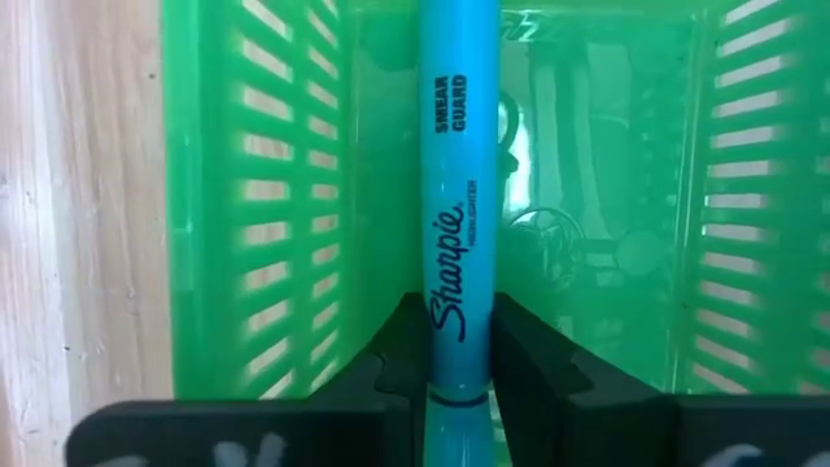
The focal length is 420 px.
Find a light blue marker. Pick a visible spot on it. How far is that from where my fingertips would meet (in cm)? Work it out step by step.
Where the fingertips would meet: pixel (456, 306), depth ~ 10.9 cm
Light blue marker: pixel (462, 195), depth ~ 8.5 cm
Forward = object depth - fingertip depth = 8.5 - 10.9 = -2.4 cm
Right of the fingertips ~ -0.1 cm
Down from the fingertips ~ -2.7 cm
Distance = sqrt(forward**2 + right**2 + down**2) = sqrt((-2.4)**2 + (-0.1)**2 + (-2.7)**2) = 3.6 cm
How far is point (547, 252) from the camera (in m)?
0.106
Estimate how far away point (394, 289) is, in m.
0.106
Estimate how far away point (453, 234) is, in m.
0.086
